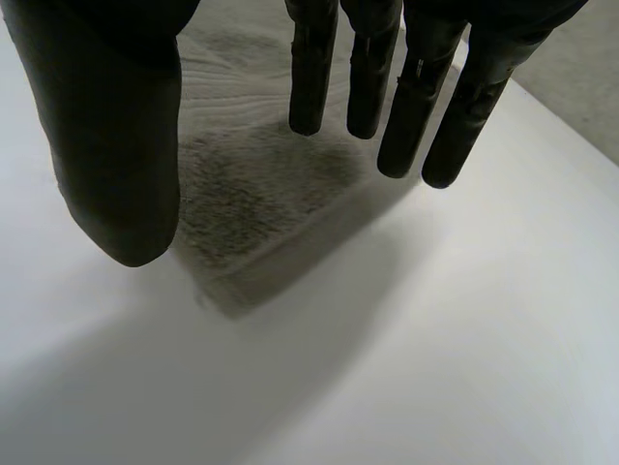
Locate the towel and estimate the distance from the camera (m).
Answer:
(252, 203), 0.177 m

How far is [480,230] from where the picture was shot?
243mm

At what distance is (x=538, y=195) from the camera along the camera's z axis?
1.060ft

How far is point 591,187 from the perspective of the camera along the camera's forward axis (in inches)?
16.09

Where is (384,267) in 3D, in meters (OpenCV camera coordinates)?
(0.039, 0.019, 0.189)

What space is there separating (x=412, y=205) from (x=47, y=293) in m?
0.184

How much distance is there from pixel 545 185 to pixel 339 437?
318 millimetres

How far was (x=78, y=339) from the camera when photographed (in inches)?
4.66

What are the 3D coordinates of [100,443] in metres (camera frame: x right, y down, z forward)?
(-0.058, 0.060, 0.106)

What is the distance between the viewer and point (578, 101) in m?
0.539

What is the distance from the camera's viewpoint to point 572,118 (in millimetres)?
550

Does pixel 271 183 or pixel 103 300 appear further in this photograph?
pixel 271 183

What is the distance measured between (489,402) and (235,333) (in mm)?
119

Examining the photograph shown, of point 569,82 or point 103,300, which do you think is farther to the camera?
point 569,82

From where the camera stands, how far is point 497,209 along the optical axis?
0.269 m

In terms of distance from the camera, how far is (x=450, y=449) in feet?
0.483

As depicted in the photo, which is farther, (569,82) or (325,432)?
(569,82)

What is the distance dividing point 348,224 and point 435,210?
0.070 meters
